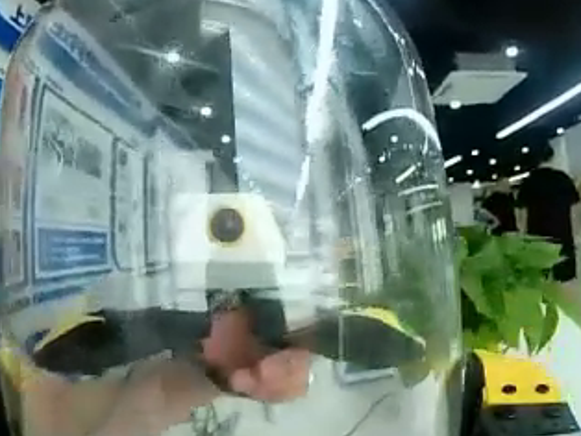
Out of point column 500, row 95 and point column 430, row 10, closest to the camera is point column 430, row 10.
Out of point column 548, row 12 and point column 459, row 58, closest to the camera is point column 548, row 12.
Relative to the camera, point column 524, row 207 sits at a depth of 3.2 m.
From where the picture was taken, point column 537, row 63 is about 3.2 m away.
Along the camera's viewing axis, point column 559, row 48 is 2.8 m out.
